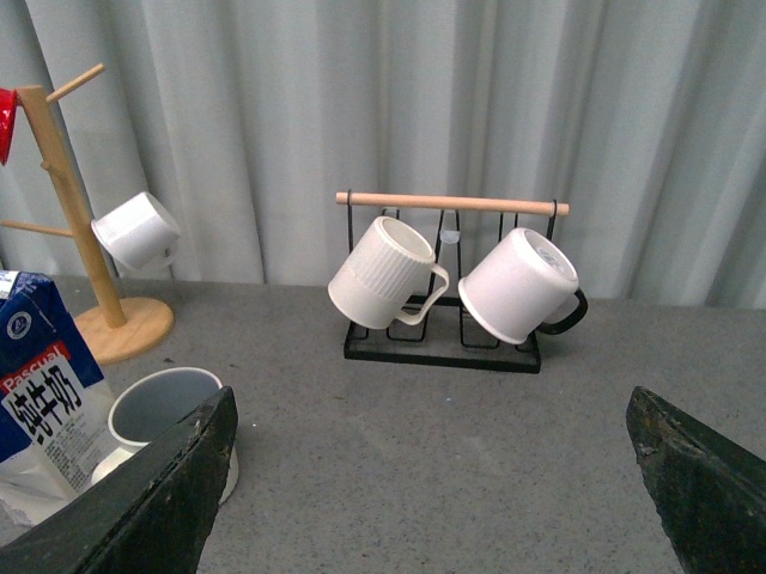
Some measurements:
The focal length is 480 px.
how far ahead of the gripper tips is the cup located at <157, 413> along its axis
Roughly is fine. -> 8 in.
Straight-line distance, gripper fingertips to the milk located at <42, 396>? Roughly is fine. -> Around 12 in to the milk located at <42, 396>.
Need to align with the cup located at <157, 413>: what's my horizontal and vertical correction? Roughly is fine. -> That's 8 in to the left and 8 in down.
